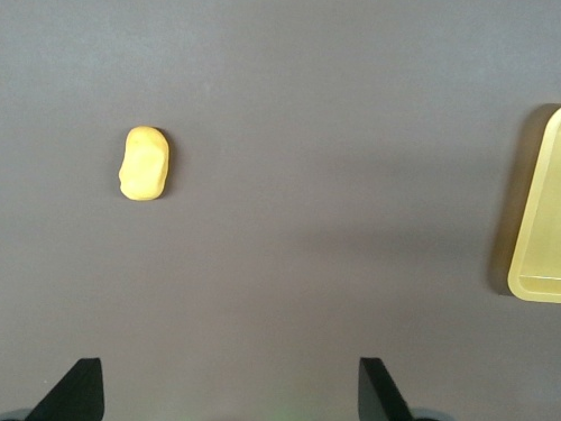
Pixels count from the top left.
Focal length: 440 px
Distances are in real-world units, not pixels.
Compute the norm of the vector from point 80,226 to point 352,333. 0.416 meters
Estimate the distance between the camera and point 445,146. 0.569 meters
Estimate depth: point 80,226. 0.586 meters
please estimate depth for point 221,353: 0.639 meters
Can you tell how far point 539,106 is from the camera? 0.558 meters
